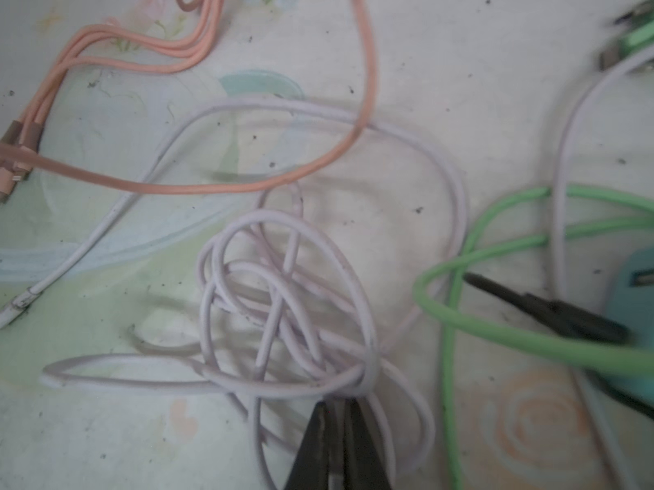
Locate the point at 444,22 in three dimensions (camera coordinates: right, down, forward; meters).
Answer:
(0.056, -0.097, 0.132)

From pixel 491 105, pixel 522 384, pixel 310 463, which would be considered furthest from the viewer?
pixel 491 105

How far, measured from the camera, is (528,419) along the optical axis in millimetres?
83

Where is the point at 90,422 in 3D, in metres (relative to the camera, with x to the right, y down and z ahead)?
(-0.109, 0.076, 0.126)

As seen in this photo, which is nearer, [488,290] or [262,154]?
[488,290]

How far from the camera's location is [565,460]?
0.078 metres

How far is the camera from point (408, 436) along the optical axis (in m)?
0.091

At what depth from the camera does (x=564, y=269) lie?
9.1 centimetres

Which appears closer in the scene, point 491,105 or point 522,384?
point 522,384

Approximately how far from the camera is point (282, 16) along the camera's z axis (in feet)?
0.531

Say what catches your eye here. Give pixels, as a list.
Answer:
- lilac cable (291,297)
- green cable (503,331)

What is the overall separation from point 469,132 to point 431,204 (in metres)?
0.033

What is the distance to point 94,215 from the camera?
0.525 ft

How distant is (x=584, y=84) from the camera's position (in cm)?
10.7

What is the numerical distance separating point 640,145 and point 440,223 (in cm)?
7.2

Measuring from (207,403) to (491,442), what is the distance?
0.107 metres

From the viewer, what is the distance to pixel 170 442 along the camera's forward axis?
113 millimetres

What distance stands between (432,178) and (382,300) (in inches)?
2.03
